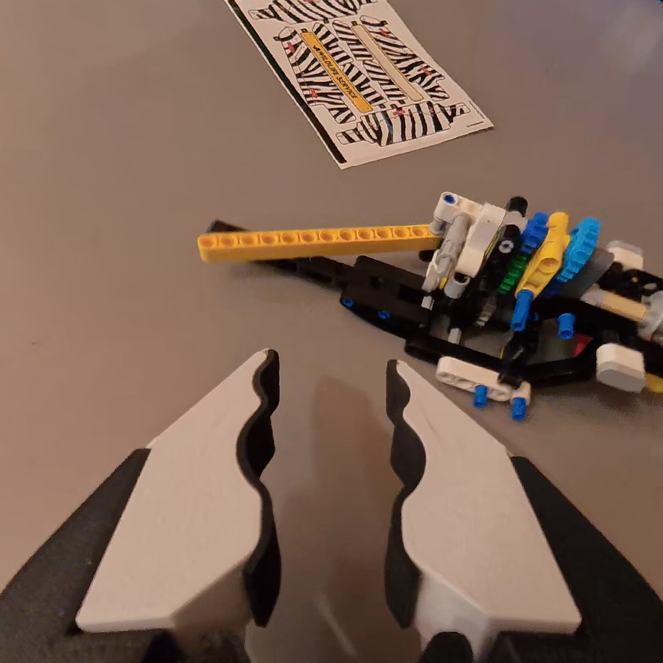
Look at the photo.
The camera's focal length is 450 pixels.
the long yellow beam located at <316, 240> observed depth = 18.8 centimetres
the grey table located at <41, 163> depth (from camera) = 21.9 centimetres
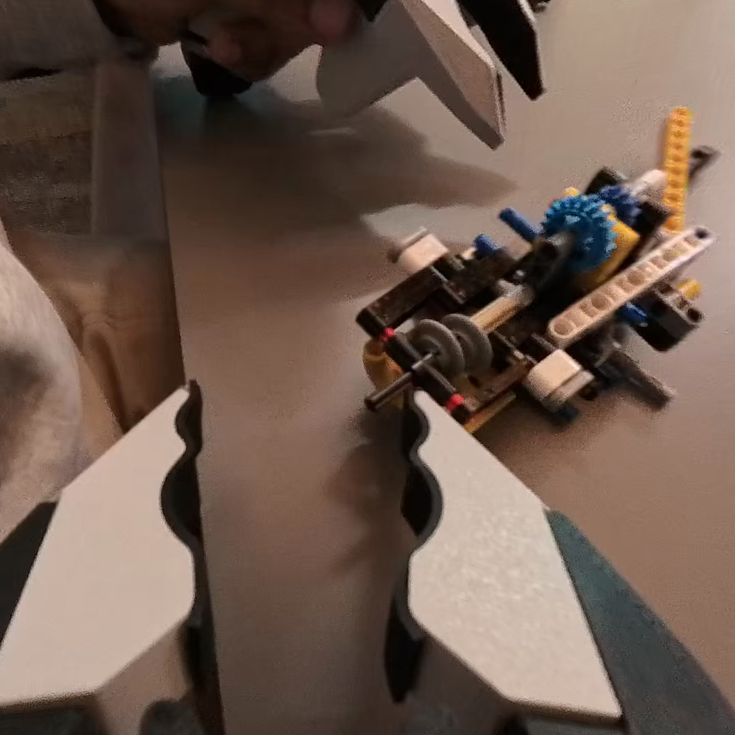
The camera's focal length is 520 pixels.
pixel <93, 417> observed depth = 19.5 centimetres
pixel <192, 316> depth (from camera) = 20.6 centimetres
